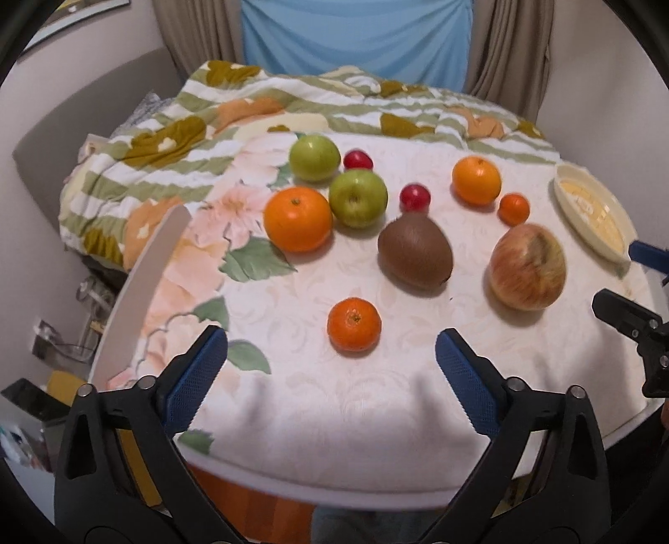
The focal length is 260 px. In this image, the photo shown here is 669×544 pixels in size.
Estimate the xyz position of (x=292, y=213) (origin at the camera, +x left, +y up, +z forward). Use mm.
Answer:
(32, 33, 195)

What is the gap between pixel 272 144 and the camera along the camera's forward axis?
0.337m

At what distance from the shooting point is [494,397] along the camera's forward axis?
60 mm

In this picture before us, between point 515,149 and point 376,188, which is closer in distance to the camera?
point 376,188

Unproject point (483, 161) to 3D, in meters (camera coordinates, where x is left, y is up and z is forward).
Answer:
(-0.161, 0.102, 0.230)

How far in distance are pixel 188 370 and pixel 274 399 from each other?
0.097 meters

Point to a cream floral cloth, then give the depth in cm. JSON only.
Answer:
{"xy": [293, 402], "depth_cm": 15.0}

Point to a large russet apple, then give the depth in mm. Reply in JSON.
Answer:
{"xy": [528, 266], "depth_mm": 143}

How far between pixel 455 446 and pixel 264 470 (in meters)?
0.126

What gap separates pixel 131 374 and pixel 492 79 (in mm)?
1680

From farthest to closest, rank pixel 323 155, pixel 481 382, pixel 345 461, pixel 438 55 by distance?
pixel 438 55 > pixel 323 155 > pixel 345 461 > pixel 481 382

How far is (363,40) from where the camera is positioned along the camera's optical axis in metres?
1.056

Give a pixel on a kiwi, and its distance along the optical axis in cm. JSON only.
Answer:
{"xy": [415, 251], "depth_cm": 17.8}

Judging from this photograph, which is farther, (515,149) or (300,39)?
(300,39)

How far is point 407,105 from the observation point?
33.76 inches

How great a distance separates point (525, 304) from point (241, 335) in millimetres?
215

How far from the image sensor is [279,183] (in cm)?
28.1

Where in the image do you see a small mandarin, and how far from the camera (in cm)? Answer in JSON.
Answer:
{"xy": [354, 323], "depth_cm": 15.5}

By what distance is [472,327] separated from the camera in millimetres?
174

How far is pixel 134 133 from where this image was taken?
0.650 m

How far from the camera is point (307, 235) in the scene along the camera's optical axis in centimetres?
19.9
